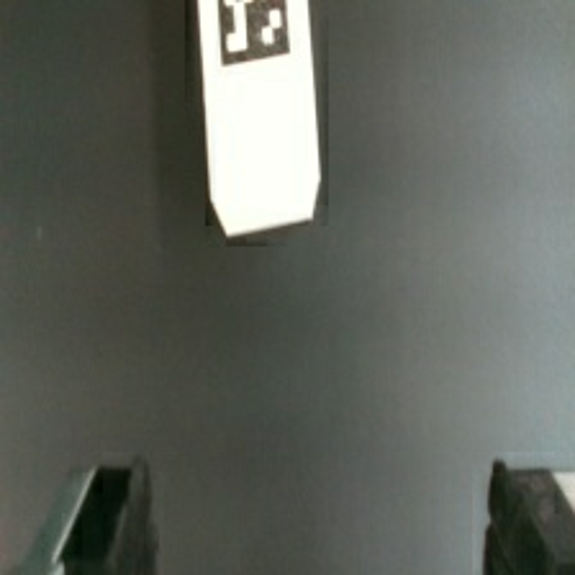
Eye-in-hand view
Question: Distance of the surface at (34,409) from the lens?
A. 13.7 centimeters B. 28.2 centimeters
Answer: A

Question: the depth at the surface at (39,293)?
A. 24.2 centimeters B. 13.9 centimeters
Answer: B

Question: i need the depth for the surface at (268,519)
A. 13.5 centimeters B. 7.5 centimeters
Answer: A

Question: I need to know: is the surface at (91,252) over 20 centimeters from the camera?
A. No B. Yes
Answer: A

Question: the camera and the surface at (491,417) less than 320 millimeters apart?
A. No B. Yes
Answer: B

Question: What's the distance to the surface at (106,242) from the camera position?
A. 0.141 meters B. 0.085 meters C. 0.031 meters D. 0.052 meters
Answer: A

